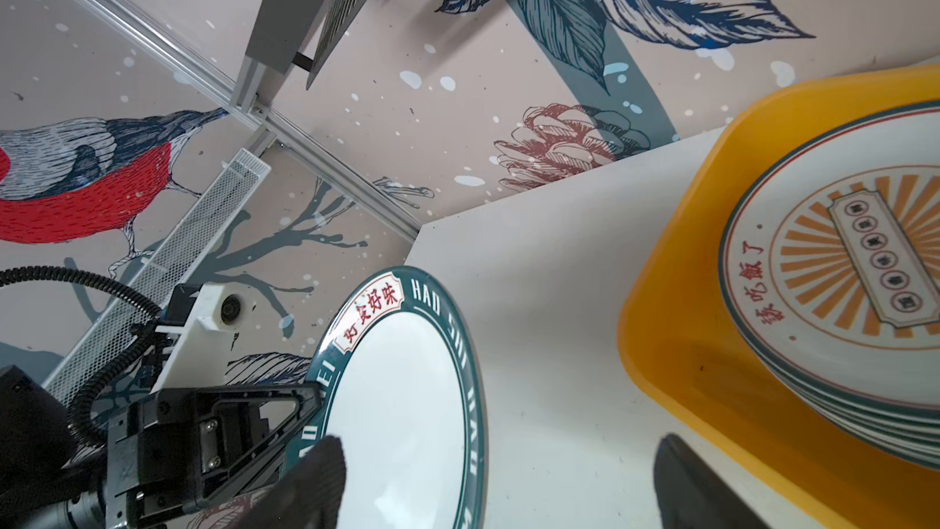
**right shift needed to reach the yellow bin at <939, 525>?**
yes

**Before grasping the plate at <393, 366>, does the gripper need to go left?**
yes

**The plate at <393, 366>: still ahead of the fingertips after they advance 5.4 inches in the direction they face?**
no

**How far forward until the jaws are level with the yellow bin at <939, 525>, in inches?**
1.6 inches

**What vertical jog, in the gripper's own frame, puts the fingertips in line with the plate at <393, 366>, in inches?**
2.9 inches down

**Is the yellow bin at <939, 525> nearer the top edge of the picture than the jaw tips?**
no

